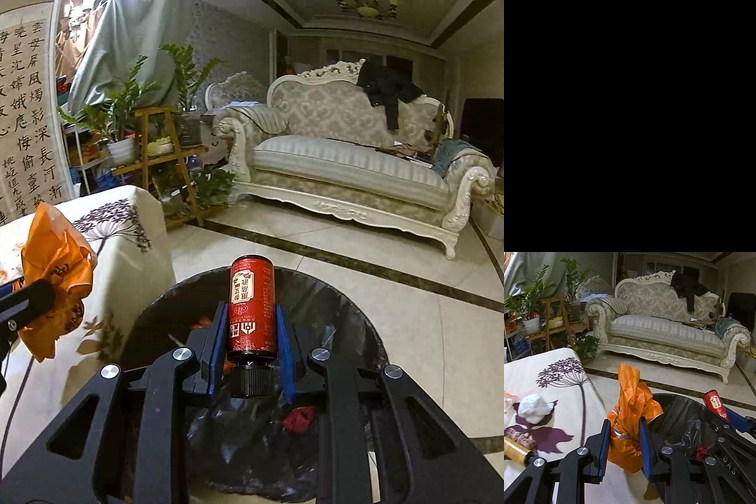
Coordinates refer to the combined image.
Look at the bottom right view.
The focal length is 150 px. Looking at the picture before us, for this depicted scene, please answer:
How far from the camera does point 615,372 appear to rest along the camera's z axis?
1465 mm

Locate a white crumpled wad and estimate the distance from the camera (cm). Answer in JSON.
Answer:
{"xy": [534, 407], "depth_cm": 16.1}

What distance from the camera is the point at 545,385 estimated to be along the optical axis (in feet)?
0.82

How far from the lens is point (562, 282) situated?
1258mm

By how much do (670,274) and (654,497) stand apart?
2372 mm

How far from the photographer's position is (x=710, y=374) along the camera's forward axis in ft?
5.25

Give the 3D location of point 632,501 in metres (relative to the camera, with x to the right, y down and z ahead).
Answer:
(0.005, 0.123, 0.106)

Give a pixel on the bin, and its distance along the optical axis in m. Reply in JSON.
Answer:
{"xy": [679, 408], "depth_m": 0.361}

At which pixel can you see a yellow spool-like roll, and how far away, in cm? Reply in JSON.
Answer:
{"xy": [514, 451], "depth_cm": 11.2}

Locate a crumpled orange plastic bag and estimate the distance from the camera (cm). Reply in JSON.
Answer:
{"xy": [632, 403], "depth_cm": 11.0}

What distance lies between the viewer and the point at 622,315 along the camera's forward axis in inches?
66.47

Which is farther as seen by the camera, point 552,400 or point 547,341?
point 547,341

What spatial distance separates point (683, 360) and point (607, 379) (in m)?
0.83

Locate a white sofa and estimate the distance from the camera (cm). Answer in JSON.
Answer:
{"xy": [665, 332], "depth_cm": 137.2}

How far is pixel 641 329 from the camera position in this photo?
141.2 cm

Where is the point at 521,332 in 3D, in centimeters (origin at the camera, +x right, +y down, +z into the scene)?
(-104.5, -47.0, 107.2)

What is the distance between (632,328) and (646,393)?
140.1cm

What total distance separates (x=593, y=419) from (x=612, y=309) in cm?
152.2

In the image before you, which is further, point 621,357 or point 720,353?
point 621,357

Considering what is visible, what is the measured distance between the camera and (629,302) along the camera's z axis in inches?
74.13

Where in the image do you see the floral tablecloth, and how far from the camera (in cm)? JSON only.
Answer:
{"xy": [528, 375], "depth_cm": 27.4}

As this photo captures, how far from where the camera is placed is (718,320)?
149.9 cm

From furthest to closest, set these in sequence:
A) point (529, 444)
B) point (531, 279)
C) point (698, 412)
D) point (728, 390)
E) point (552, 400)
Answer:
1. point (728, 390)
2. point (531, 279)
3. point (698, 412)
4. point (552, 400)
5. point (529, 444)
